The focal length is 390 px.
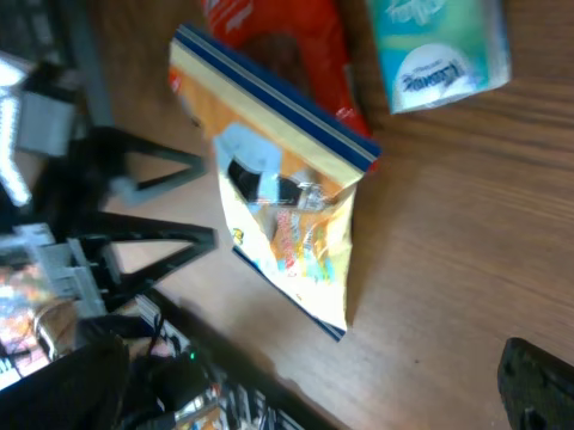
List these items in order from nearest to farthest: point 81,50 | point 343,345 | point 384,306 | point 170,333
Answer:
point 384,306
point 343,345
point 81,50
point 170,333

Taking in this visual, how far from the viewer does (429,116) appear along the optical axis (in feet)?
0.68

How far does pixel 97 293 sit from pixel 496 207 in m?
0.23

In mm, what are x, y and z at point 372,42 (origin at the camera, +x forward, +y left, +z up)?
(216, -49, 98)

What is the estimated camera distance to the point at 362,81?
0.23 metres

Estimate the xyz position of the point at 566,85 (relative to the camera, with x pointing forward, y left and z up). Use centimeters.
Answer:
(15.8, -12.0, 5.6)

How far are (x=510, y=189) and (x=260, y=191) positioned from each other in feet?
0.42

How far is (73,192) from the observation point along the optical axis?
10.00 inches

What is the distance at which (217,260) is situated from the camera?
45.0cm

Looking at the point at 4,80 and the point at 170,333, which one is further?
the point at 170,333

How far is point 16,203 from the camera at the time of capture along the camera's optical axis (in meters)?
0.24

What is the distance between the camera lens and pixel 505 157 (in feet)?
0.61

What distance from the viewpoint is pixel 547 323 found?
7.86 inches

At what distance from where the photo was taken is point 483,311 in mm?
225

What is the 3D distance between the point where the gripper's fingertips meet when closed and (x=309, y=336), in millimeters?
289

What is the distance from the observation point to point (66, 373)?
7.5cm

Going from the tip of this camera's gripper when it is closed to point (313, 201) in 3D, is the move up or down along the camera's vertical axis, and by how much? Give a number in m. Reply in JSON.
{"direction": "up", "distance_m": 0.041}

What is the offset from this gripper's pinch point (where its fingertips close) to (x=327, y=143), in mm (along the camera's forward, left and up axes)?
(69, -11, 65)

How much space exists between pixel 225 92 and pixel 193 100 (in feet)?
0.08

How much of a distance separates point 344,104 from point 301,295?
0.16 metres

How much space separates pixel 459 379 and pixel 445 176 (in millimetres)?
145

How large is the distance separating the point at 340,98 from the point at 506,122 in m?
0.09

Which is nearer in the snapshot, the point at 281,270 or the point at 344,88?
the point at 344,88

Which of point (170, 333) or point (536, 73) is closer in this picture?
point (536, 73)

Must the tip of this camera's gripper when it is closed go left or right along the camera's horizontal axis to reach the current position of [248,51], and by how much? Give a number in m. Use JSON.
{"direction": "left", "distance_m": 0.030}

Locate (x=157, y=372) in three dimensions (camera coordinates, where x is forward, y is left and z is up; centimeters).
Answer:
(49.2, 16.0, -19.5)

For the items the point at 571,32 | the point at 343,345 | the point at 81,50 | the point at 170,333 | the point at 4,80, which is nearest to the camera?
the point at 571,32
